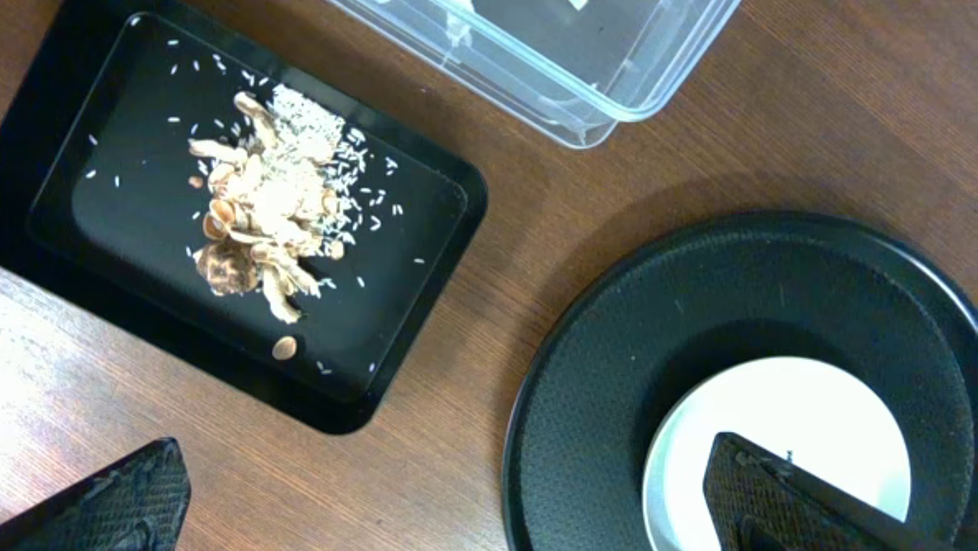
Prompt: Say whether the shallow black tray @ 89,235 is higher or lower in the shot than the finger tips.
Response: Higher.

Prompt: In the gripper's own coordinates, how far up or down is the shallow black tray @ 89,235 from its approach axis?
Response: 5.8 centimetres down.

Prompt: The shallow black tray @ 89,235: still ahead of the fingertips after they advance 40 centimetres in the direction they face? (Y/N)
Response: N.

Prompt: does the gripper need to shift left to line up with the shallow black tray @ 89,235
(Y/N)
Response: Y.

